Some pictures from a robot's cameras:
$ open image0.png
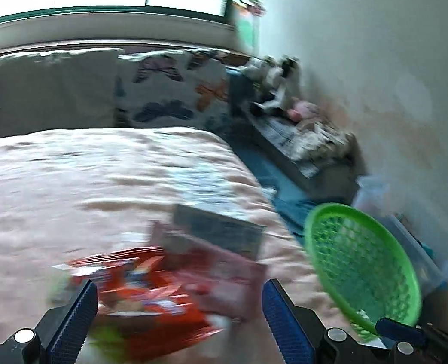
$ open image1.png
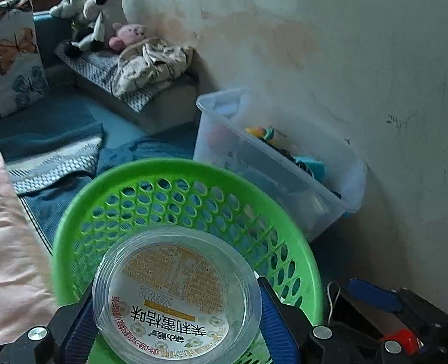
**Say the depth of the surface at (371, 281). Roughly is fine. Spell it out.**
Eighty-two centimetres.

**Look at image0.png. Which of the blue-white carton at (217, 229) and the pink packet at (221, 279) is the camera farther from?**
The blue-white carton.

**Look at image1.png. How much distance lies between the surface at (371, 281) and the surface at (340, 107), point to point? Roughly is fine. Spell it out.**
Sixty-one centimetres.

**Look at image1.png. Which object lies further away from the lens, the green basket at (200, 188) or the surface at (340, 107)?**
The surface at (340, 107).

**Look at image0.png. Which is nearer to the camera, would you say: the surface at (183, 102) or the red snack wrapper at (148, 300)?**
The red snack wrapper at (148, 300).

